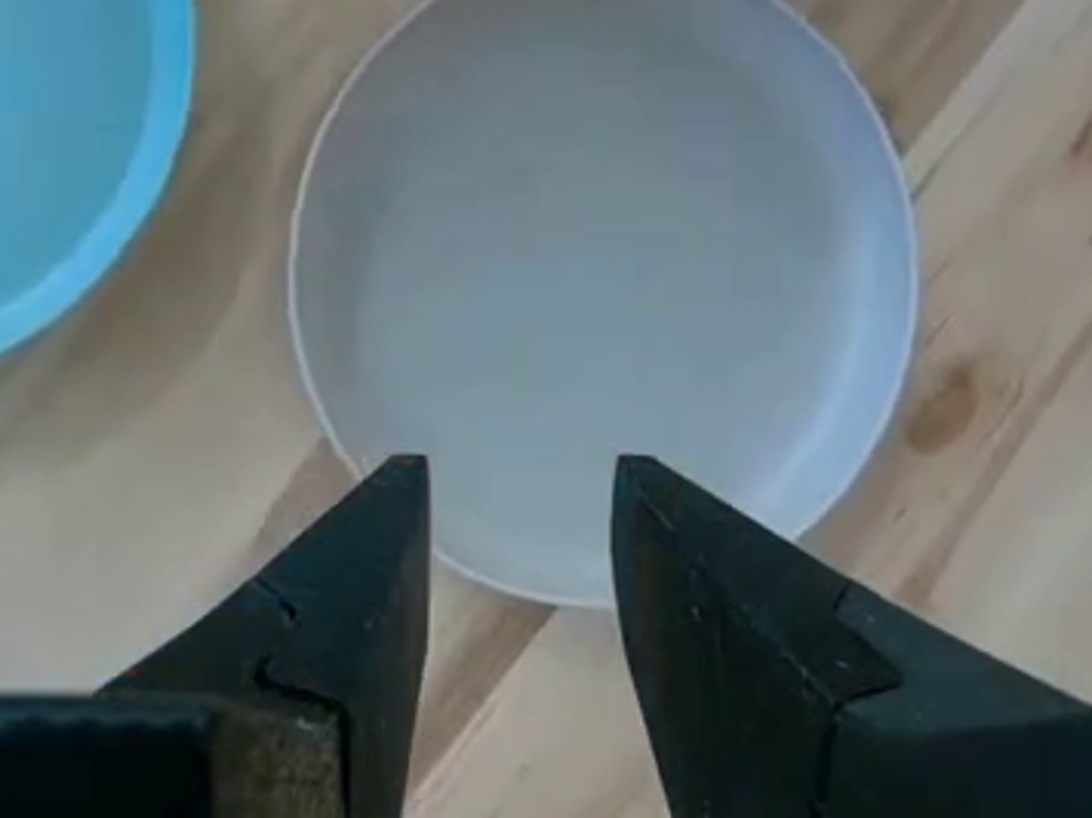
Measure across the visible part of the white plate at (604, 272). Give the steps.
Real span ≈ 18.7 cm
Opposite edges: (306, 374), (892, 160)
Span in pixels = √((892 - 306)² + (374 - 160)²) = 624 px
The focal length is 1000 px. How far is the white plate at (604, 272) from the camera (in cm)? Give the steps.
Distance = focal length · real span / span in pixels = 1000 · 18.7 / 624 = 30.0 cm
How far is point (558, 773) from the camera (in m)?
0.301
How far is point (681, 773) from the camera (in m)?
0.085
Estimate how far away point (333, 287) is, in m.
0.285
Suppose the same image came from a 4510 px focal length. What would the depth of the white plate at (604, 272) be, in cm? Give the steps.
Distance = focal length · real span / span in pixels = 4510 · 18.7 / 624 = 135.2 cm
